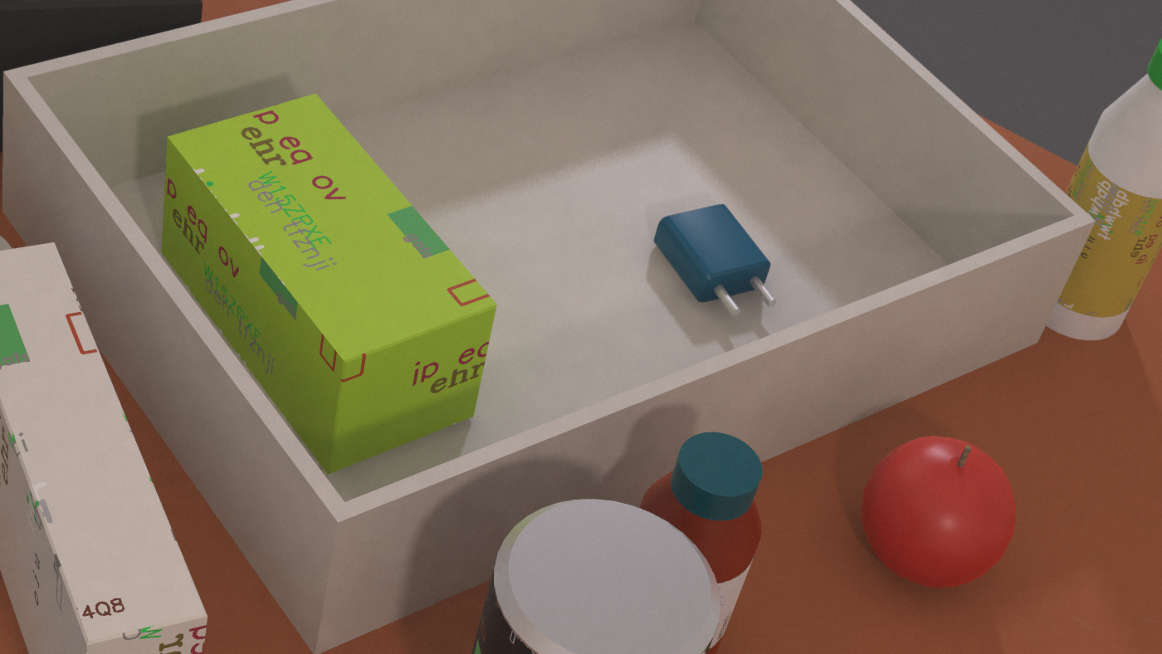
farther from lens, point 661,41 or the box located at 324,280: Point 661,41.
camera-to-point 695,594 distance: 68.8 cm.
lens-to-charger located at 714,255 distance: 94.6 cm.
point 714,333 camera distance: 93.6 cm.
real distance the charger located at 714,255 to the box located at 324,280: 20.1 cm.
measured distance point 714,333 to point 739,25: 20.6 cm.
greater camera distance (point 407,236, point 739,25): Point 739,25.
